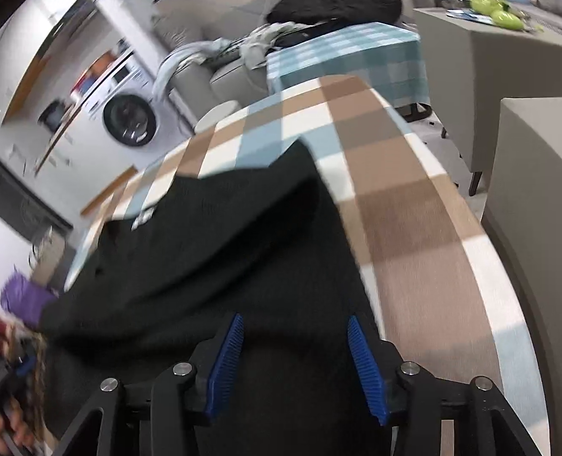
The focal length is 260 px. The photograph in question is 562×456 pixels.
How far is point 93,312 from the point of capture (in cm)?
26.4

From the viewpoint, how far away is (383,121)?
25.6cm

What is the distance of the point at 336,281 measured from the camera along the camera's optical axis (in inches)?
6.20

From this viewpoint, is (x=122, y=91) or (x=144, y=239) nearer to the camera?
(x=144, y=239)

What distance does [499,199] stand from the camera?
0.604 ft

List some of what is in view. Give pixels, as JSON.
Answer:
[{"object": "grey armchair", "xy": [557, 217]}]

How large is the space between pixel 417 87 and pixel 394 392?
3.503 feet

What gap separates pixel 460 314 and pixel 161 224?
326 millimetres

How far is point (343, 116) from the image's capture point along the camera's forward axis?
0.958 ft

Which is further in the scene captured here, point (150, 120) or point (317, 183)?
point (150, 120)

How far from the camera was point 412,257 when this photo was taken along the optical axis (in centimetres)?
15.8

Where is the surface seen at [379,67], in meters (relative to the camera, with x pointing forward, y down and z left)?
(0.752, -0.597, -0.345)

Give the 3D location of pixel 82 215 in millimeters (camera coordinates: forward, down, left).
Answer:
(2234, -206, 2227)

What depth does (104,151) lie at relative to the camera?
6.062ft

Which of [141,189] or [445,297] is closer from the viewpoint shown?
[445,297]

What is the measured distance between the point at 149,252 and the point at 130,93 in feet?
6.143

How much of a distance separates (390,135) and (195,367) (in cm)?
25.9

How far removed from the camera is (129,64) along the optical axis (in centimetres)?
134.0
